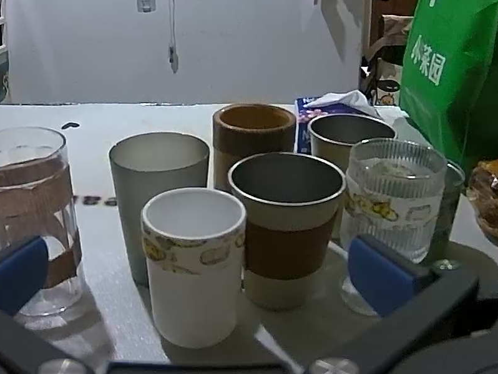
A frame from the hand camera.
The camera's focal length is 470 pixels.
Width across the cup located at [193, 277], please. I need it in centimeters.
5.7cm.
